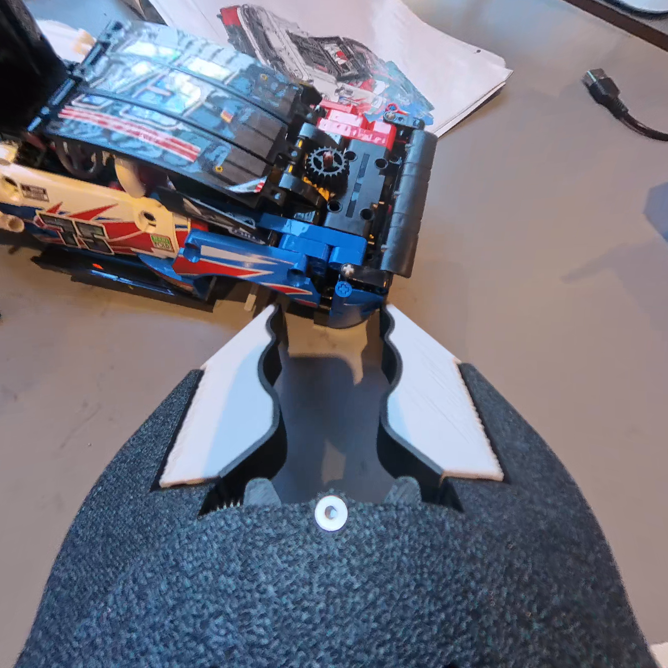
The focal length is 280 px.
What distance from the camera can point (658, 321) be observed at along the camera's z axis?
16.3 centimetres

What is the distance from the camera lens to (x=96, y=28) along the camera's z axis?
10.15 inches

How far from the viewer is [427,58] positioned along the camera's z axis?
0.231 meters

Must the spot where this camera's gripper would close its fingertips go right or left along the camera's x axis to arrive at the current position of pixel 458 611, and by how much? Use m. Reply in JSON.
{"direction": "right", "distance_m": 0.018}

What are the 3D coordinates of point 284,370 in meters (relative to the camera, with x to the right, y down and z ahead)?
(-0.028, 0.021, 0.161)

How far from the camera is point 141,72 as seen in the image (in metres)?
0.120

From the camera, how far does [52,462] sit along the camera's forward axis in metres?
0.148

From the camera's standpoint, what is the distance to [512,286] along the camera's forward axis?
172mm

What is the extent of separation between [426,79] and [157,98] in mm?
212

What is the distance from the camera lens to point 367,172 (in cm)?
13.7

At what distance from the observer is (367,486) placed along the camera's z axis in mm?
141

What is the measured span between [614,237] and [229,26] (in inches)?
12.82

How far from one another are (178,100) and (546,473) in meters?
0.178

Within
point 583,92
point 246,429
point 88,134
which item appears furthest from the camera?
point 583,92

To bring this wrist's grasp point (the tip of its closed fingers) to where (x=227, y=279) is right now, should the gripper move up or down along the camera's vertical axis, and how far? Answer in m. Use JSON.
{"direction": "up", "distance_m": 0.020}

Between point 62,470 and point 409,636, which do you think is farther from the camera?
point 62,470

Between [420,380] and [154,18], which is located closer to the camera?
[420,380]

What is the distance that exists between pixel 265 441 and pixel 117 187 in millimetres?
141

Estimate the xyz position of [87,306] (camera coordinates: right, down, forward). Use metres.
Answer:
(-0.154, -0.017, 0.175)

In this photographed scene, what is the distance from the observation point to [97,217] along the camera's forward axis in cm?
13.0

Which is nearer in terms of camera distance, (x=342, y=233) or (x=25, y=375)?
(x=342, y=233)

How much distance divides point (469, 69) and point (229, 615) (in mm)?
334

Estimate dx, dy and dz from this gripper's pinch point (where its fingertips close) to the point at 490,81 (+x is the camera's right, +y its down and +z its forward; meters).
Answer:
(0.121, -0.179, 0.062)

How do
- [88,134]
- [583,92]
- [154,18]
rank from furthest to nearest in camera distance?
[154,18]
[583,92]
[88,134]

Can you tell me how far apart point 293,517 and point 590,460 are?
16.8cm

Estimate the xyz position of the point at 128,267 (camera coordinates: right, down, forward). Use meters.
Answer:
(-0.117, -0.038, 0.160)

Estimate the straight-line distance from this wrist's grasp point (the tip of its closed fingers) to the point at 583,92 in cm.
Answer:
27.1
